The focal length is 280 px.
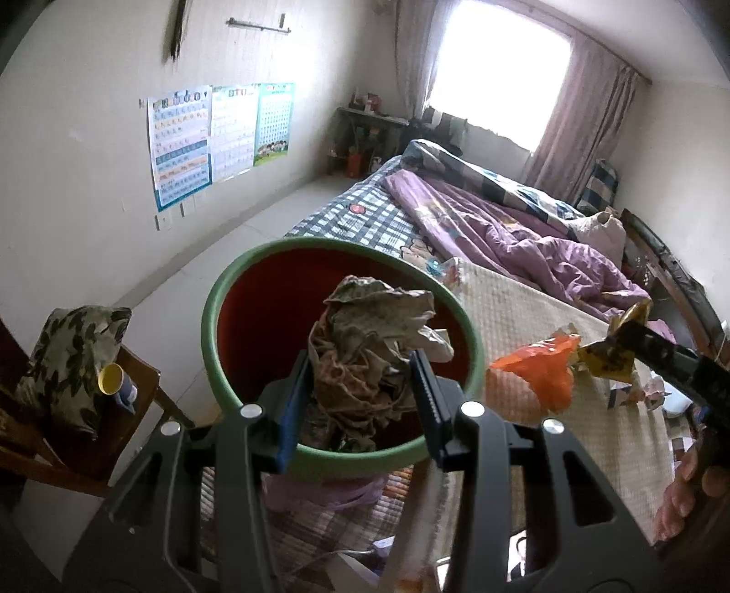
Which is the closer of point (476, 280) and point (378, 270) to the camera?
point (378, 270)

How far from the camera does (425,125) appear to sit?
2.306 metres

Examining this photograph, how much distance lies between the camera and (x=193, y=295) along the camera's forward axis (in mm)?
1265

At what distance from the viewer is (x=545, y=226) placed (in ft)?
4.610

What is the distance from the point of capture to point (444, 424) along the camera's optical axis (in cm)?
7.1

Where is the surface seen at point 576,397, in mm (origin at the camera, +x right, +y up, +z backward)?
(292, -154, -280)

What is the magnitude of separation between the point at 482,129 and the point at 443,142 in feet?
1.482

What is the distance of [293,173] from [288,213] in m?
0.425

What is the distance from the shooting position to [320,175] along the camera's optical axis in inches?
103.29

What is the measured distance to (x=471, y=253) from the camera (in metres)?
1.097

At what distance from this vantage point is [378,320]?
0.369 feet

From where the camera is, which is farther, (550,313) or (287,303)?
(550,313)

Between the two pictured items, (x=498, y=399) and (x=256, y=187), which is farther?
(x=256, y=187)

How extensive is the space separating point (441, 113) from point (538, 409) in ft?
9.266

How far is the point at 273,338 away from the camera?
32.3 cm

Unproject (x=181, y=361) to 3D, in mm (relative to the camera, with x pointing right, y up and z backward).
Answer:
(-785, -327, -993)

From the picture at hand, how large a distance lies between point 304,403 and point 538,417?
294 mm

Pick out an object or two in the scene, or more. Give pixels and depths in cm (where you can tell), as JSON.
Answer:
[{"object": "wooden chair", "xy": [97, 455]}, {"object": "yellow cup", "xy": [112, 378]}, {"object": "crumpled grey-brown paper wad", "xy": [374, 337], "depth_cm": 10.7}, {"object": "green-rimmed red bin", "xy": [219, 346]}]
